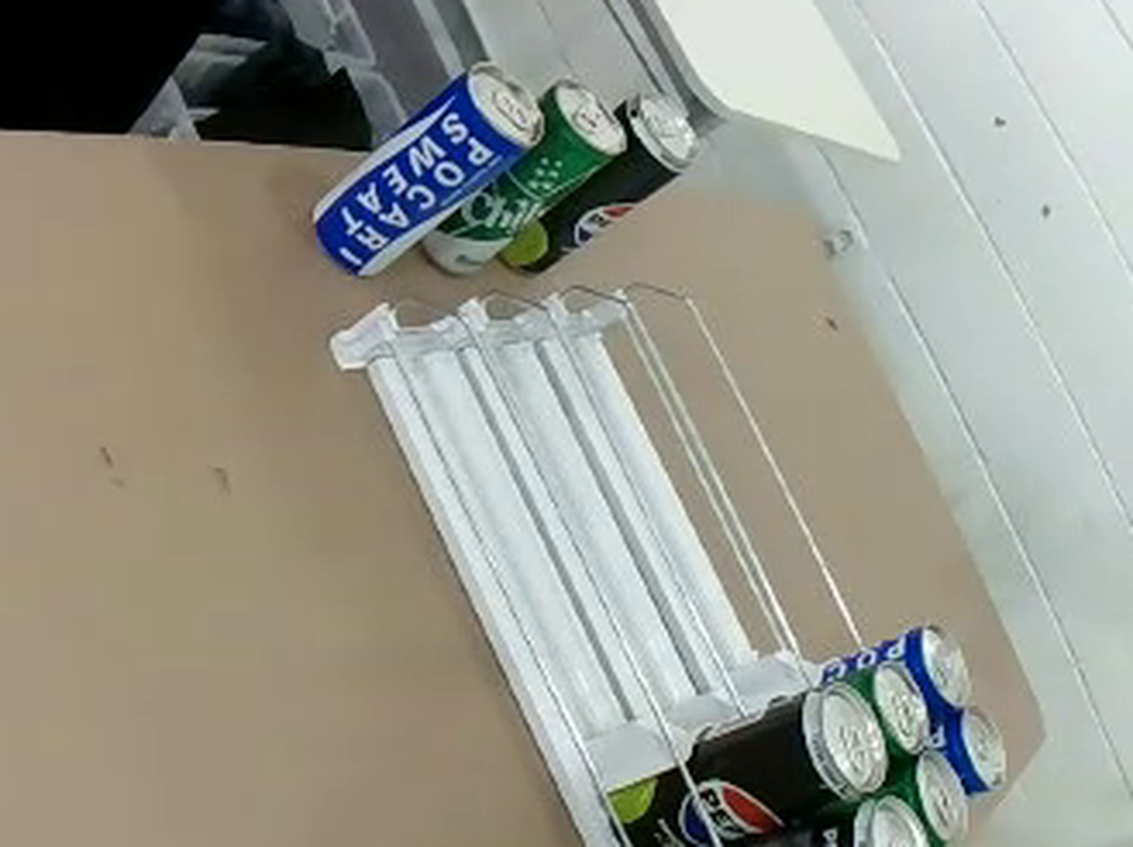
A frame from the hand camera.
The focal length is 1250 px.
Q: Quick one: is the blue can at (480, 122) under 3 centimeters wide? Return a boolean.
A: False
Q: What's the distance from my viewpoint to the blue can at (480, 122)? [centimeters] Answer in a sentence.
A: The distance between the lens and the blue can at (480, 122) is 59.9 centimeters.
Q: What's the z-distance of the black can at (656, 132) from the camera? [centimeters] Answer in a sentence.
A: From the lens, the black can at (656, 132) is about 71.0 centimeters away.
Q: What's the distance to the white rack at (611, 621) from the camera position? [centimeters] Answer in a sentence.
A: The distance from the camera to the white rack at (611, 621) is 69.8 centimeters.
